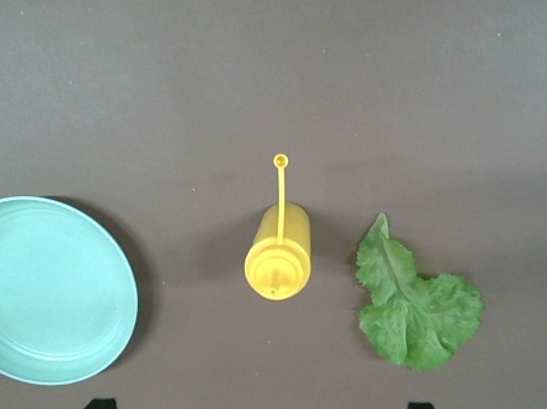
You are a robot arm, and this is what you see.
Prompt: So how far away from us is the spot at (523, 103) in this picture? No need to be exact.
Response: ~45 centimeters

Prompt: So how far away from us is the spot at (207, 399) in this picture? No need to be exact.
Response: ~53 centimeters

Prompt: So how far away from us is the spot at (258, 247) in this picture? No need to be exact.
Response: ~35 centimeters

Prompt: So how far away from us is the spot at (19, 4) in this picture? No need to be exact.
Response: ~47 centimeters

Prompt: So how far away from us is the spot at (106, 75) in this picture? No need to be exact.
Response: ~47 centimeters

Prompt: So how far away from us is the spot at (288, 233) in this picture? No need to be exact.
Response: ~37 centimeters

